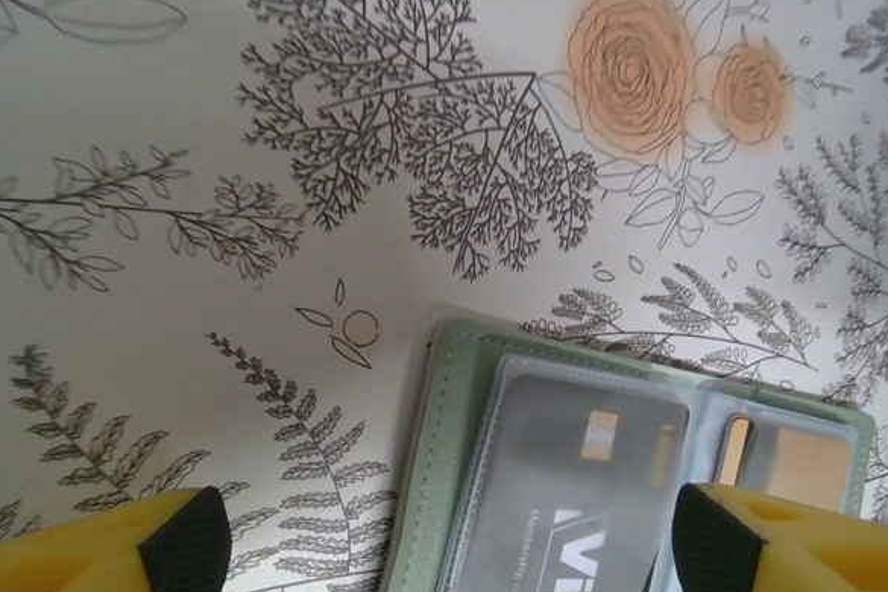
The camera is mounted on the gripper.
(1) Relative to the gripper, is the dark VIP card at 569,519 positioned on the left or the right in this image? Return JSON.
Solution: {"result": "right"}
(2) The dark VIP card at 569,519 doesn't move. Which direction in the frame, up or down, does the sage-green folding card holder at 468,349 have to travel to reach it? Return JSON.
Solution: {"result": "down"}
